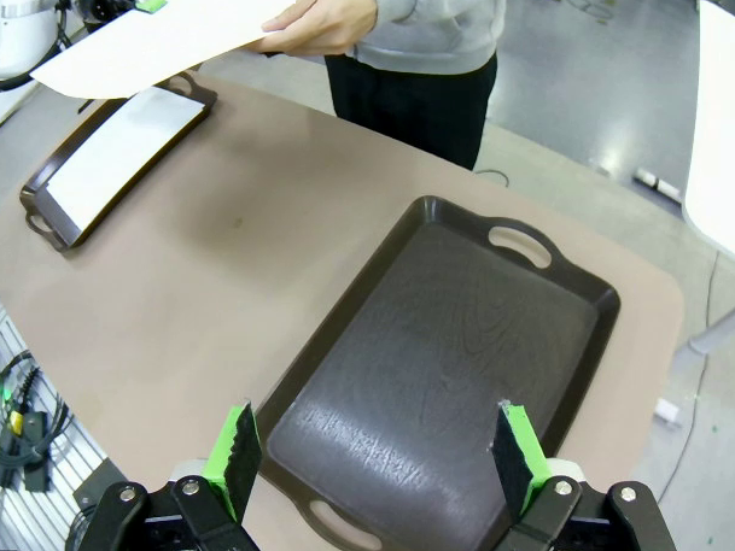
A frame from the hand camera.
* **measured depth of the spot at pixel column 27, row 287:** 588 mm
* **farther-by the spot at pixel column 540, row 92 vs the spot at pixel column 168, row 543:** 1923 mm
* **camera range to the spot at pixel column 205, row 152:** 671 mm
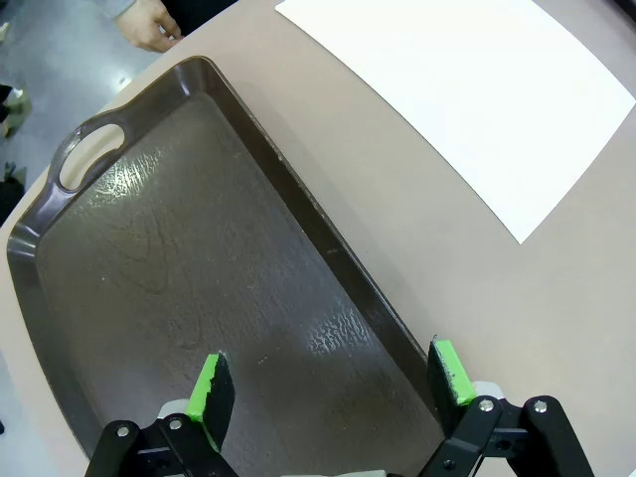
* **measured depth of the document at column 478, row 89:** 249 mm
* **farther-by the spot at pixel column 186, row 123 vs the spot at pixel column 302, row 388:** 48 mm
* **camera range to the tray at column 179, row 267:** 257 mm
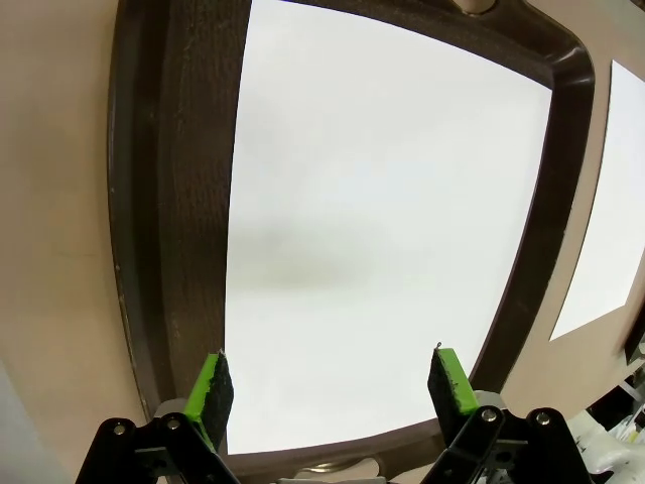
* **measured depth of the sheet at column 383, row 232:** 208 mm
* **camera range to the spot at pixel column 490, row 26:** 175 mm
